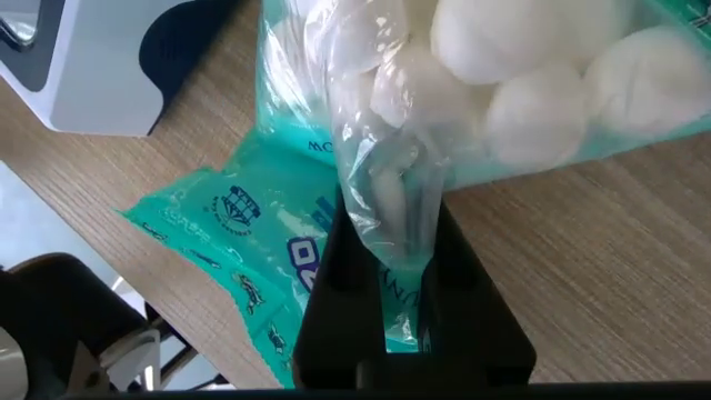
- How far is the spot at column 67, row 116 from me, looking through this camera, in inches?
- That's 5.3 inches.
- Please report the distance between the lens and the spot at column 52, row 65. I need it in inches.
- Roughly 4.7 inches.
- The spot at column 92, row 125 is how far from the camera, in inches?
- The camera is 5.7 inches from the spot at column 92, row 125.
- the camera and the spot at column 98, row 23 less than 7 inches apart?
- yep
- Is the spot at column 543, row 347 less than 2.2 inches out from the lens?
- nope
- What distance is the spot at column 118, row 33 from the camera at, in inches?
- About 4.8 inches from the camera.
